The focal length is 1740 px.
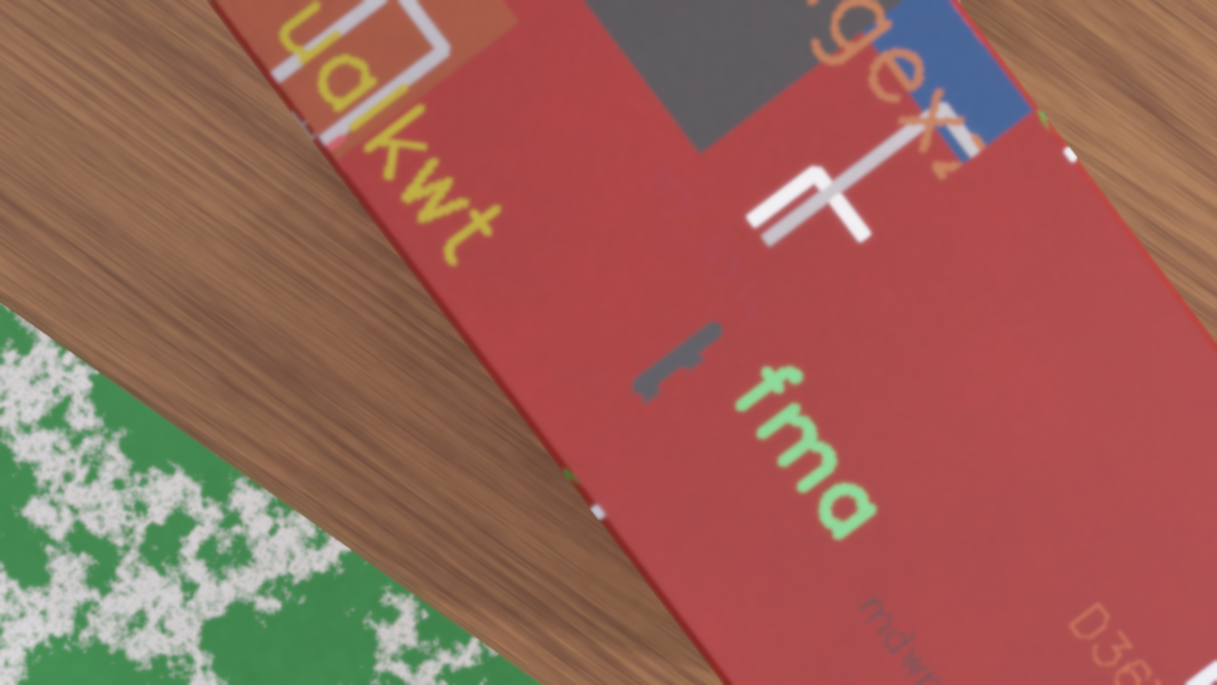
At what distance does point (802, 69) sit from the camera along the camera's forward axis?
6.77 inches

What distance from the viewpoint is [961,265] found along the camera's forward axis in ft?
0.56

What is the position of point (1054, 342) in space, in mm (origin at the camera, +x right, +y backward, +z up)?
(44, -172, 0)

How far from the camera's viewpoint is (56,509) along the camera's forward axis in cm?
101.1

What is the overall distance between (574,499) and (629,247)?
20.9 centimetres

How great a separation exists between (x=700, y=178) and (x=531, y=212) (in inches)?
0.67

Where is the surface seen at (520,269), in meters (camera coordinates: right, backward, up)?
(-0.009, -0.172, 0.007)

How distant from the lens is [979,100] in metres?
0.17

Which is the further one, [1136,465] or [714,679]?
[714,679]

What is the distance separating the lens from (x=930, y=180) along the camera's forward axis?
0.17 m

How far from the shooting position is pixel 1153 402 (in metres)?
0.17

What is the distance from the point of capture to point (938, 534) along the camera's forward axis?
0.17m

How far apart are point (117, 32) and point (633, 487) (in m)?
0.25

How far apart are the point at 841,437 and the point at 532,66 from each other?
0.157 feet

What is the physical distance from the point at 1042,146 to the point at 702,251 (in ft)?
0.12

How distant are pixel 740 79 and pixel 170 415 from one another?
23.5 centimetres

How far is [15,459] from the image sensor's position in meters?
1.01

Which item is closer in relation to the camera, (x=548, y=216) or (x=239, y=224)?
(x=548, y=216)

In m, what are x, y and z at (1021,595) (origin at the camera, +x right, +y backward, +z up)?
(0.041, -0.172, -0.025)

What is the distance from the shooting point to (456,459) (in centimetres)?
37.7

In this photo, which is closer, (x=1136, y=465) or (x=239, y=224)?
(x=1136, y=465)
